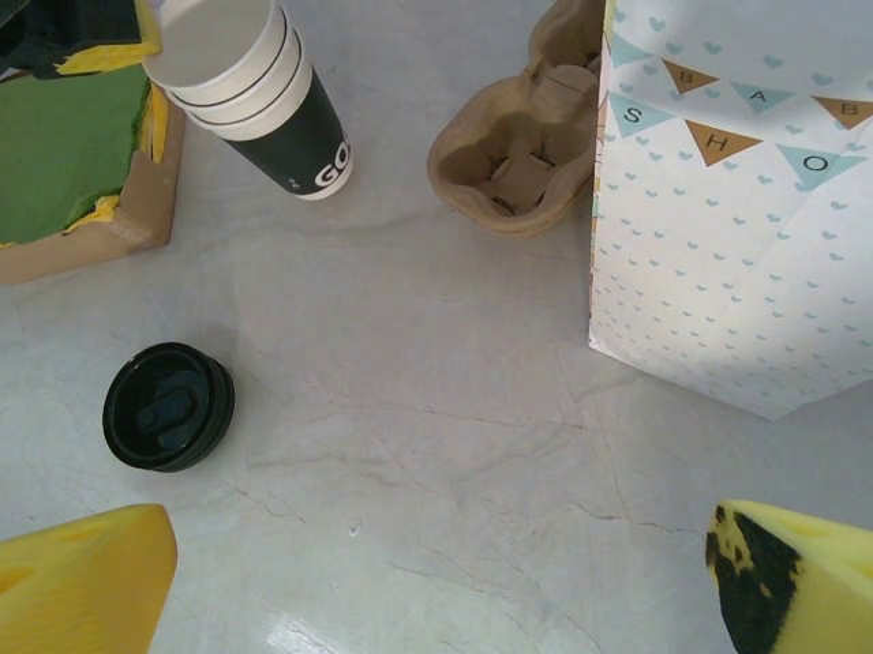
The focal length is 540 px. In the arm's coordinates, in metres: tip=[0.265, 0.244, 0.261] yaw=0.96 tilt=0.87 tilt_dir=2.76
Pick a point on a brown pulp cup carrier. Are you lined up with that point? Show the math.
Brown pulp cup carrier: pixel (510, 162)
Going straight down, the gripper lands at: (547, 541)
Gap right in the picture ≈ -0.003 m
Gap up in the picture ≈ 0.255 m
Picture right, in the arm's axes = (cos(yaw), sin(yaw)) = (cos(0.96), sin(0.96)) = (0.574, 0.819)
Picture up, in the arm's axes = (-sin(yaw), cos(yaw)) = (-0.819, 0.574)
Move = gap right · picture right + gap up · picture up = -0.003 · (0.574, 0.819) + 0.255 · (-0.819, 0.574) = (-0.211, 0.144) m
New position = tip + move = (0.265, 0.244) + (-0.211, 0.144) = (0.054, 0.388) m
Distance to move = √((-0.211)² + 0.144²) = 0.255 m
Lined up (within 0.02 m)? 0.255 ≥ 0.02, so no
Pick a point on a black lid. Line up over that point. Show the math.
Black lid: pixel (168, 409)
Going straight down, the gripper lands at: (547, 541)
Gap right in the picture ≈ -0.267 m
Gap up in the picture ≈ 0.092 m
Picture right, in the arm's axes = (cos(yaw), sin(yaw)) = (cos(0.96), sin(0.96)) = (0.574, 0.819)
Picture up, in the arm's axes = (-sin(yaw), cos(yaw)) = (-0.819, 0.574)
Move = gap right · picture right + gap up · picture up = -0.267 · (0.574, 0.819) + 0.092 · (-0.819, 0.574) = (-0.229, -0.166) m
New position = tip + move = (0.265, 0.244) + (-0.229, -0.166) = (0.036, 0.078) m
Distance to move = √((-0.229)² + (-0.166)²) = 0.283 m
Lined up already (within 0.02 m)? 0.283 ≥ 0.02, so no
